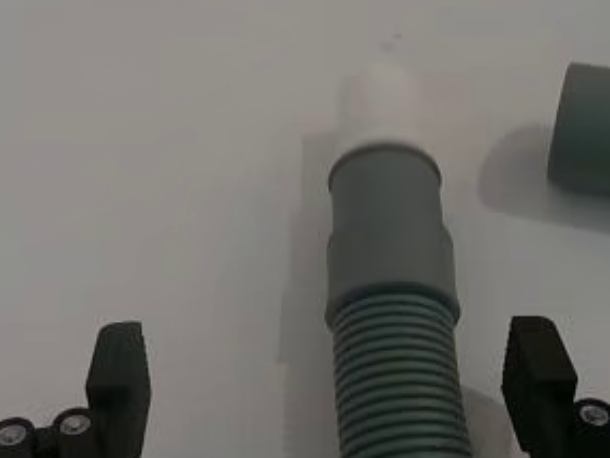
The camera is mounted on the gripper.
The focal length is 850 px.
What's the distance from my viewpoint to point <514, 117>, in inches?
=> That's 8.5 in.
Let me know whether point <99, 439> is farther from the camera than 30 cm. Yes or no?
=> no
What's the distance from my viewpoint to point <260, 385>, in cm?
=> It's about 18.5 cm away.
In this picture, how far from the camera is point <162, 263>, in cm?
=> It's about 20.8 cm away.
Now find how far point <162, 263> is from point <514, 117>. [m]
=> About 0.096 m, straight-line.
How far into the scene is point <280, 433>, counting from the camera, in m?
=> About 0.177 m from the camera.
